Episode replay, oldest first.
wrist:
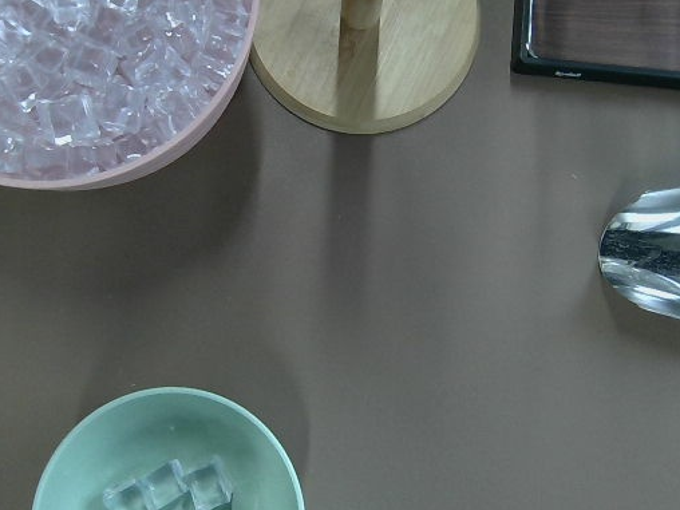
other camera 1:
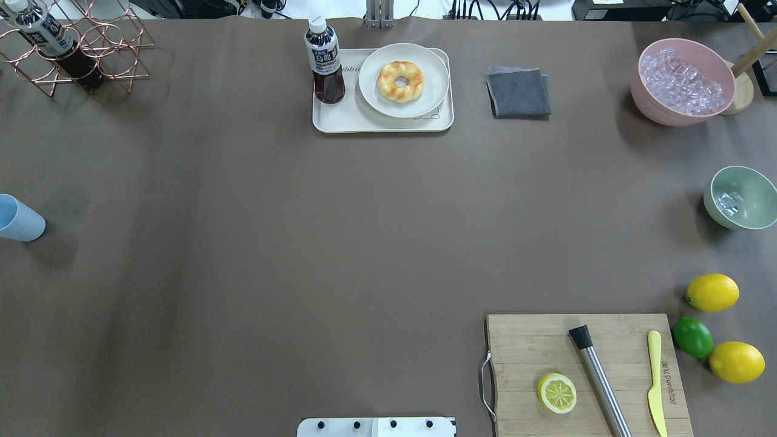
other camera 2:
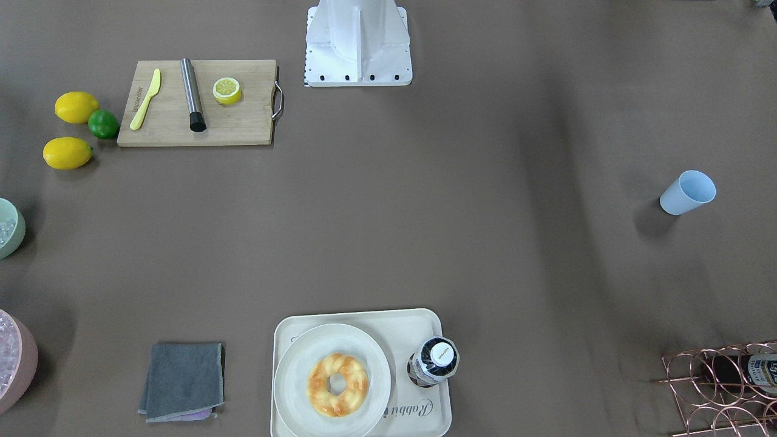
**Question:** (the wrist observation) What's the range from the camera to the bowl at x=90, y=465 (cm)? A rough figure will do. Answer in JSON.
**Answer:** {"value_cm": 33}

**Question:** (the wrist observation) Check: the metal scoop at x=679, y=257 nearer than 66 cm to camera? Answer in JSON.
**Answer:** {"value": true}

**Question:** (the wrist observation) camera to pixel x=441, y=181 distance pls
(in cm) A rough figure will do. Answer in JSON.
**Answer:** {"value_cm": 39}

